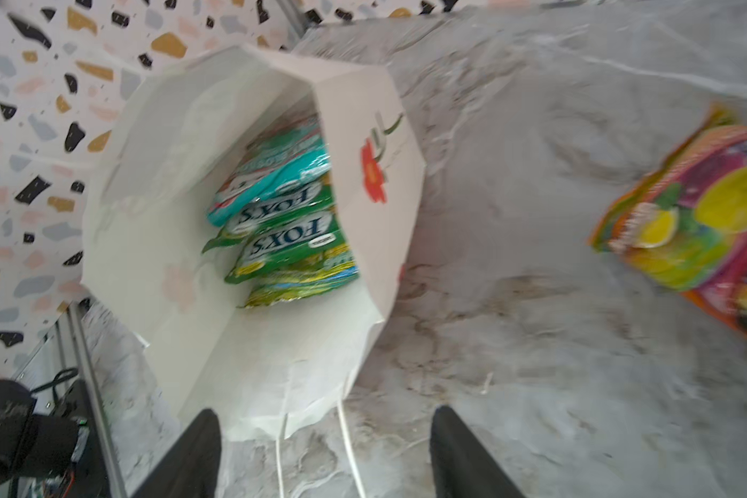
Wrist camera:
### If some code reports x(the green packets at (289, 242)) < x(the orange packet at (736, 236)) for this photo, which way across the image, right or left, does its x-axis run?
Right

### Would choosing the green packets at (289, 242) be an error if the request was for whichever of the green packets at (289, 242) and the orange packet at (736, 236) is further left in the image?
No

### Splitting the photo down the middle, which half would be safe to throw away if the part of the bag at (153, 247) is needed, right or left?
Right

